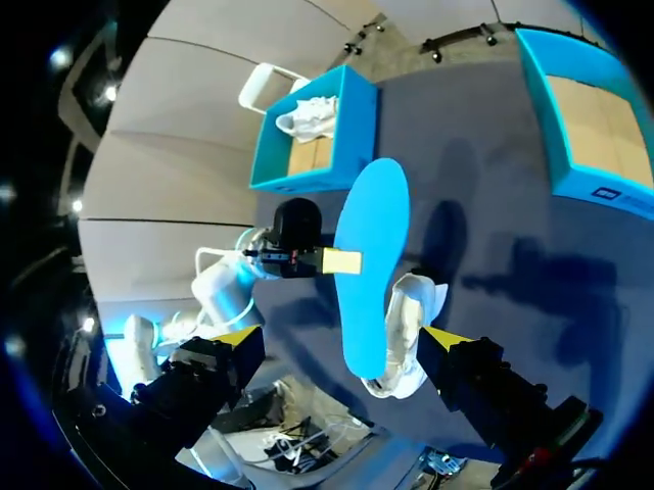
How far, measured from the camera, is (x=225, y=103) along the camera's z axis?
4.182 feet

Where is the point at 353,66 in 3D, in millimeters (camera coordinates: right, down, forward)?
(109, -1749, 1480)

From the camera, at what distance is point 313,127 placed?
21.12 inches

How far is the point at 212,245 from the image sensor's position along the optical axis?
1.44 m

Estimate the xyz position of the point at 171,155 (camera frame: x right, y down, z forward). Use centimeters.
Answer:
(-129.4, -72.6, 112.9)

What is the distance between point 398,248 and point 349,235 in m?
0.06

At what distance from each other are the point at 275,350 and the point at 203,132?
5.623ft

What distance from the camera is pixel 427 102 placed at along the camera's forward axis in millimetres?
388

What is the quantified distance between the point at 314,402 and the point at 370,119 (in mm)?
2342

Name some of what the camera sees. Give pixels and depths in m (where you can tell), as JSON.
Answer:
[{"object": "insole", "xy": [370, 256], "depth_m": 0.214}, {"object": "shoe", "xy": [412, 333]}]

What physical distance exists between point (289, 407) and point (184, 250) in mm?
2194

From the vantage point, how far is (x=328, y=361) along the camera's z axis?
59.4cm

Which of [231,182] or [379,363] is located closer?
[379,363]

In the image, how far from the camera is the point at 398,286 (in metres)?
0.33

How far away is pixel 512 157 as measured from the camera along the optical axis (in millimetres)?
283

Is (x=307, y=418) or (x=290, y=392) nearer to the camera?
(x=307, y=418)

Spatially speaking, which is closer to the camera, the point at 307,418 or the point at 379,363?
the point at 379,363

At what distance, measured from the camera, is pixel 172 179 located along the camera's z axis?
3.743ft
